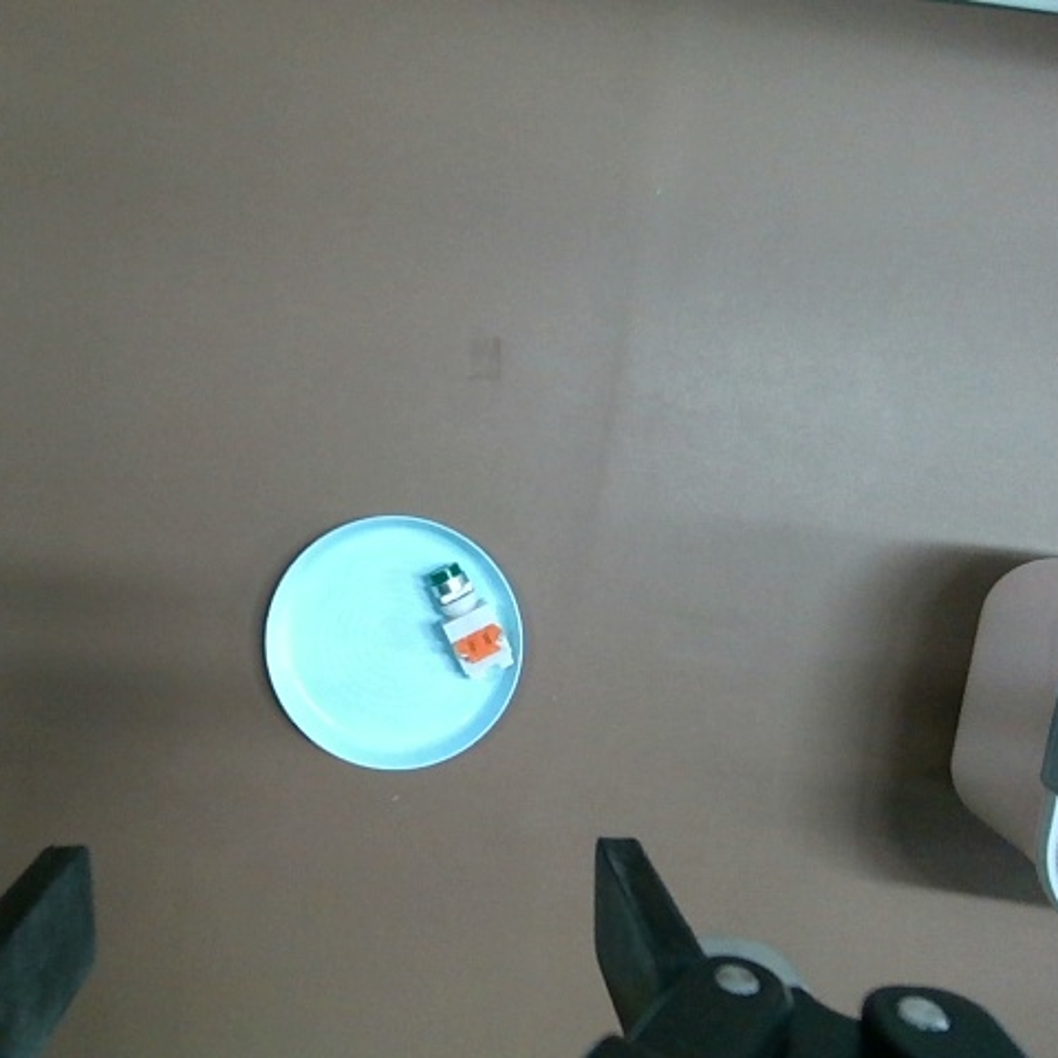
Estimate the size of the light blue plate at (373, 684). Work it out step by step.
Physical span ≈ 18.6 cm
Edges: (265, 642), (523, 642)
Apparent span = 523 − 265 = 258 px
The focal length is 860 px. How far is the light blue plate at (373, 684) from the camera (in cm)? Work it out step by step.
Distance from the camera = focal length × physical span ÷ apparent span = 860 × 18.6 ÷ 258 = 62.0 cm
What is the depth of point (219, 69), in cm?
59.7
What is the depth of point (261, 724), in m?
0.635
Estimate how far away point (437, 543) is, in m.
0.618
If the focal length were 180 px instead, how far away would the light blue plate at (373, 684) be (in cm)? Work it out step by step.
Distance from the camera = focal length × physical span ÷ apparent span = 180 × 18.6 ÷ 258 = 13.0 cm
